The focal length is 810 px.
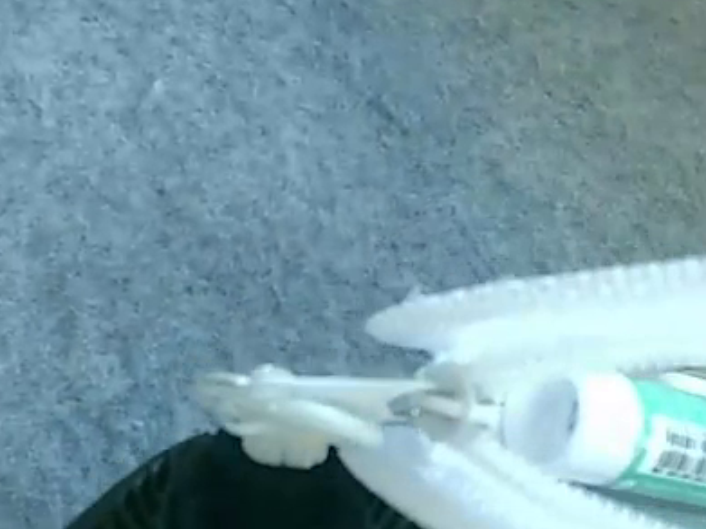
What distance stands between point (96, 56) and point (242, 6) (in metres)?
0.065

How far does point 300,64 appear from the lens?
0.298m

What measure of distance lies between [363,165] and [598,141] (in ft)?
0.384

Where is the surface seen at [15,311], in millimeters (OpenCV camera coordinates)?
(-85, 12, 202)

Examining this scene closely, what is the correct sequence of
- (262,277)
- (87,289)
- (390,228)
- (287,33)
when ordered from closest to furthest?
(87,289) < (262,277) < (390,228) < (287,33)

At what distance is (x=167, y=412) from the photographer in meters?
0.203

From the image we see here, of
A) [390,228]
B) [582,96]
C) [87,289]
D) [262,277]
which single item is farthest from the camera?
[582,96]

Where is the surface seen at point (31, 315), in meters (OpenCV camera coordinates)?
(-0.081, 0.013, 0.203)

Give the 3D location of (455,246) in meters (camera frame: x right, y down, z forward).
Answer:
(0.035, -0.006, 0.279)

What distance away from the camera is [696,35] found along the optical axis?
0.437 m

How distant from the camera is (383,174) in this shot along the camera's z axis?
285 mm

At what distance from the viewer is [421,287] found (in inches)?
10.30

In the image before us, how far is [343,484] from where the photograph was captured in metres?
0.110

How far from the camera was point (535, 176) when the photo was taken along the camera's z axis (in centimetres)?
31.6

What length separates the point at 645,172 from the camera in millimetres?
347

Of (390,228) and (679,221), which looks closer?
(390,228)

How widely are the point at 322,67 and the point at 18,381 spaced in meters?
0.163

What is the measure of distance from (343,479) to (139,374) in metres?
0.109

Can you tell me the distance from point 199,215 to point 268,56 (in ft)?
0.259

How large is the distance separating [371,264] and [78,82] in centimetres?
10.7

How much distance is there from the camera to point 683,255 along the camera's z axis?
0.326 m

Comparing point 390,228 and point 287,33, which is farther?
point 287,33

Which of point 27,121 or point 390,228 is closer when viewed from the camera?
point 27,121
